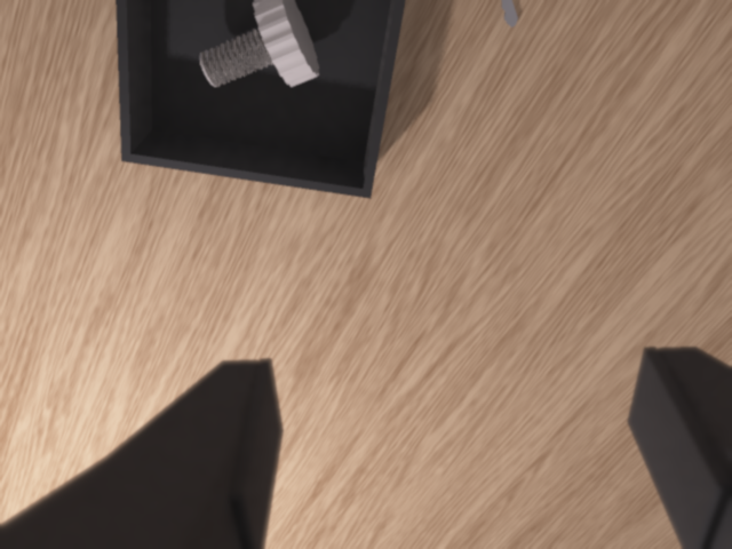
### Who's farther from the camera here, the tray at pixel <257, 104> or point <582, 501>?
Point <582, 501>.

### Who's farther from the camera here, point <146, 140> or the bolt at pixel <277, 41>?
Point <146, 140>.

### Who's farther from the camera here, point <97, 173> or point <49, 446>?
Point <49, 446>.

